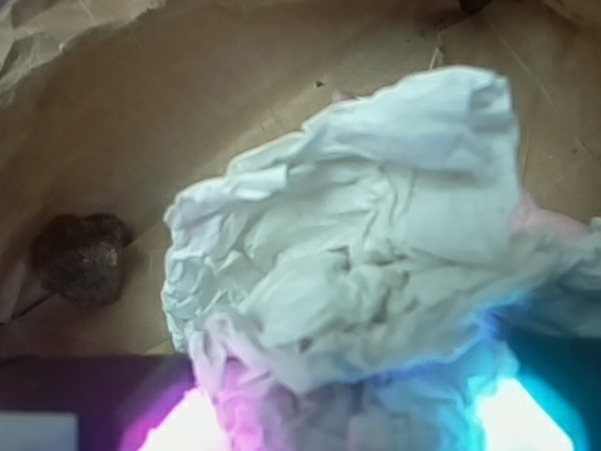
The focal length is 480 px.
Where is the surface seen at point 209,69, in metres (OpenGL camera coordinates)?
(-0.035, 0.060, -0.185)

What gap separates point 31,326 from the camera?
206mm

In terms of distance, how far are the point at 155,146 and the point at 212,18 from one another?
56 mm

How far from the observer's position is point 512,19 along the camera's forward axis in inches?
7.06

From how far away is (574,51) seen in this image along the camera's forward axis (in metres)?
0.172

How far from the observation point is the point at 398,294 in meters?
0.075

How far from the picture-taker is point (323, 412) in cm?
7.5

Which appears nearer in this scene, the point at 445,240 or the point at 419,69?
the point at 445,240

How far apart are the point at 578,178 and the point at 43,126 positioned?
0.634 feet

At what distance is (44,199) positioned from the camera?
0.177 m

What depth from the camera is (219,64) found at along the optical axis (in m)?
0.185

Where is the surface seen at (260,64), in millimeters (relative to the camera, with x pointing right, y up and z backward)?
(-16, 64, -191)

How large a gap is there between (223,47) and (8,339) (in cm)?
15.1

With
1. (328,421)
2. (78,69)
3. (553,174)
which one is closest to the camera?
(328,421)

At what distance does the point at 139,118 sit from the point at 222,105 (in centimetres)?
3.3

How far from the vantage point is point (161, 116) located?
0.614 feet

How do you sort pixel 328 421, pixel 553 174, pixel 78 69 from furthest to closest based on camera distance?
pixel 553 174
pixel 78 69
pixel 328 421

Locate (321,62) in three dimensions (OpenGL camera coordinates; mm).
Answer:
(8, 67, -196)

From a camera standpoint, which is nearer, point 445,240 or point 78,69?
point 445,240

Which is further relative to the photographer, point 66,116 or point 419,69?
point 419,69

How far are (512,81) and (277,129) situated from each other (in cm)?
9.7

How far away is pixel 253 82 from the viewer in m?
0.194
